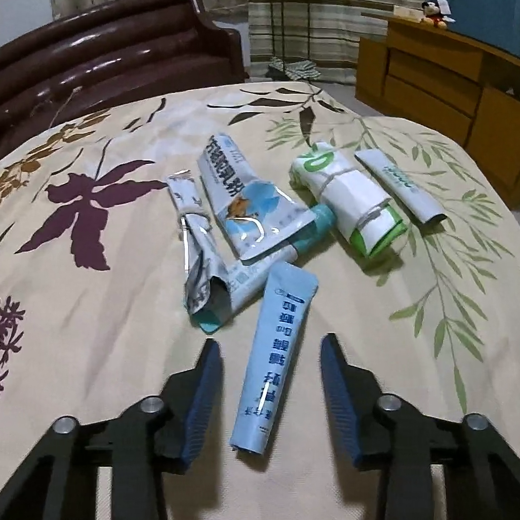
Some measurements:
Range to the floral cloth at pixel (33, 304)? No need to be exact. 14 centimetres.
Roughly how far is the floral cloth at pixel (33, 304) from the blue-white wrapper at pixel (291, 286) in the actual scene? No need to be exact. 15 centimetres.
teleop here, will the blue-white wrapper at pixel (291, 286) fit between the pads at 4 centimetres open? Yes.
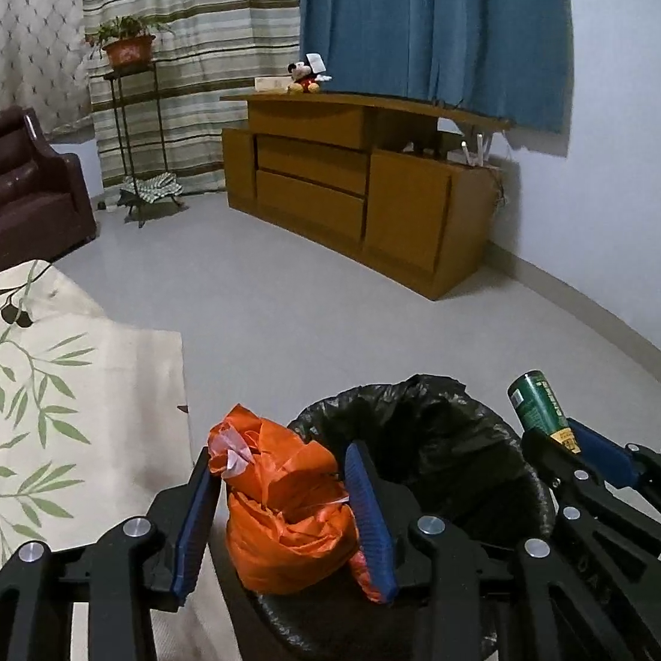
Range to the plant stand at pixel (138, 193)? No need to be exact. 189 centimetres.
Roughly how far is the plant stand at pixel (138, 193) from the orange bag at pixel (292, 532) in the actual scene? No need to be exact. 225 centimetres.
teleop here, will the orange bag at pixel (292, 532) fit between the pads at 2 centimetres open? No.
